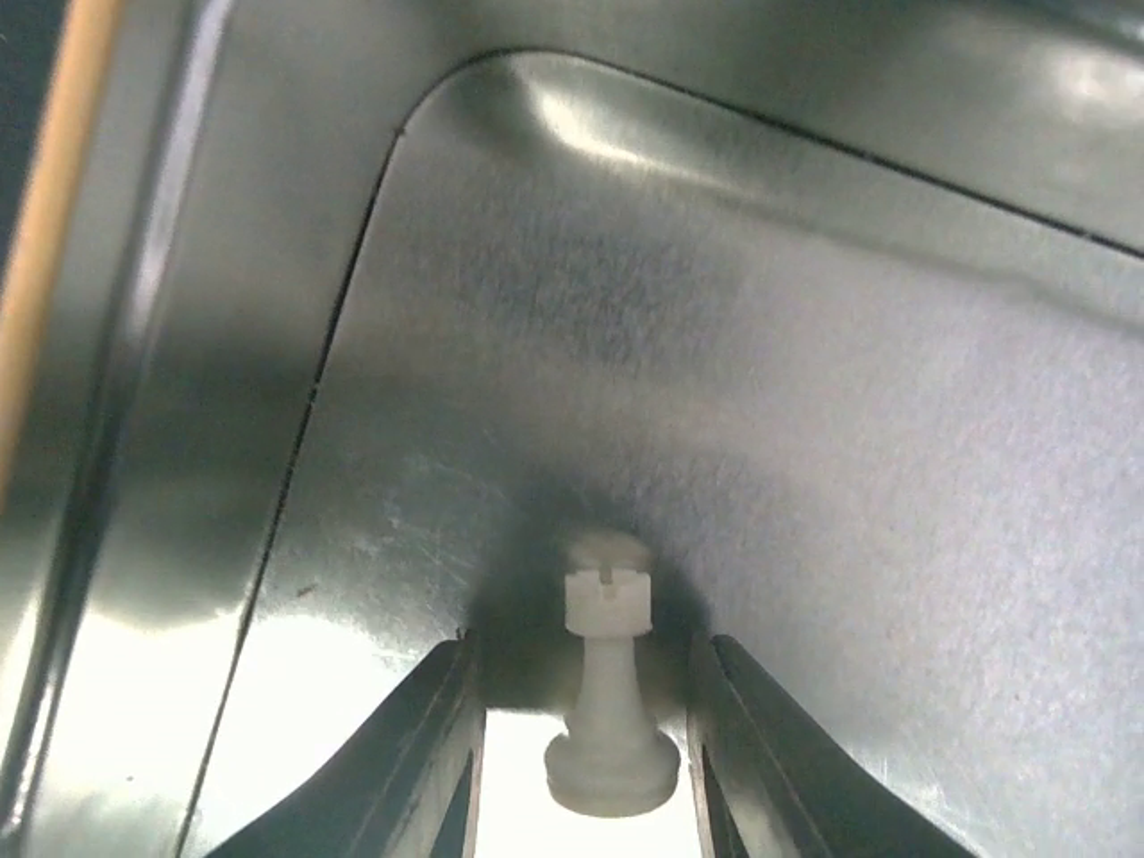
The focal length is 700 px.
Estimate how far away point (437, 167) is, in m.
0.088
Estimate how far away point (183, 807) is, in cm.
10.0
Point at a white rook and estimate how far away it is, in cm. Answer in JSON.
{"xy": [608, 699], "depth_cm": 8.6}
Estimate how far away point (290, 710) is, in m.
0.101
